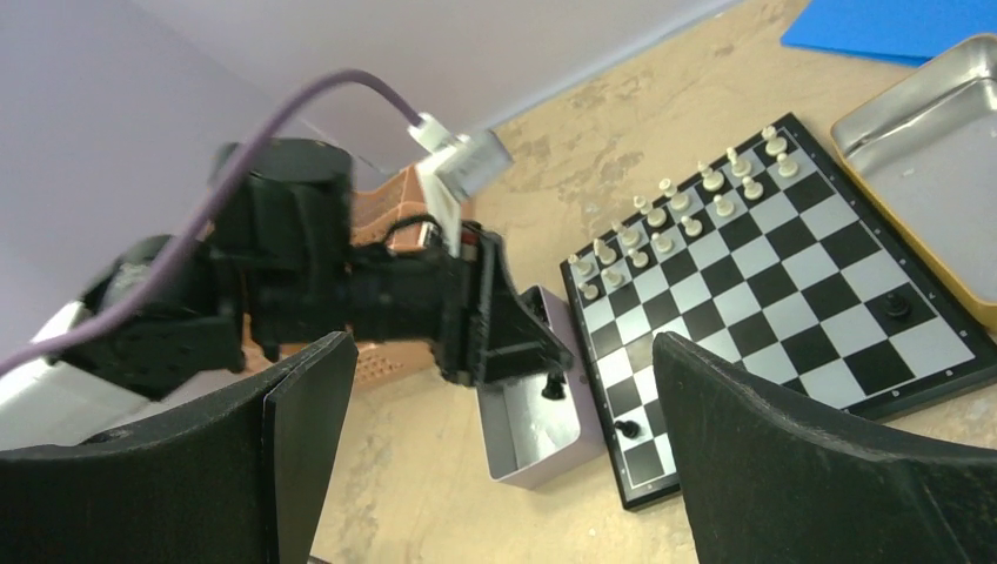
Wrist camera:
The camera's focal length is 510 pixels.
With respect to the fingers, the small black-and-white checkered chessboard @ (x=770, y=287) is located on the right.
For the fingertips to be even with the small black-and-white checkered chessboard, the arm must advance 18.4 cm.
To line the gripper up with the black pawn @ (x=628, y=428), it needs to move 10.8 cm to the right.
To be level with the black pawn @ (x=628, y=428), the gripper must still advance 10.6 cm.
